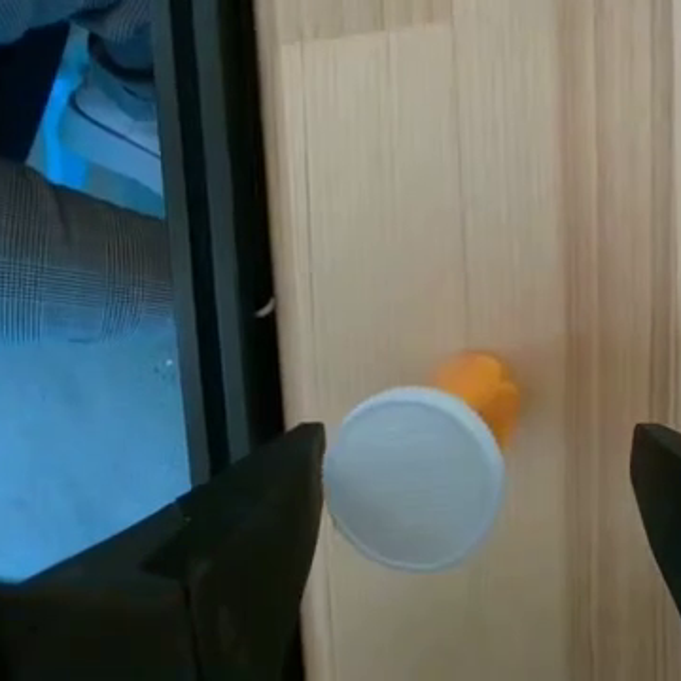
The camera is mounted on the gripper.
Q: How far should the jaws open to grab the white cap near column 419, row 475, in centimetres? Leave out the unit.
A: 2.6
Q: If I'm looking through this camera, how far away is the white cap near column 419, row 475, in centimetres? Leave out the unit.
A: 9.1
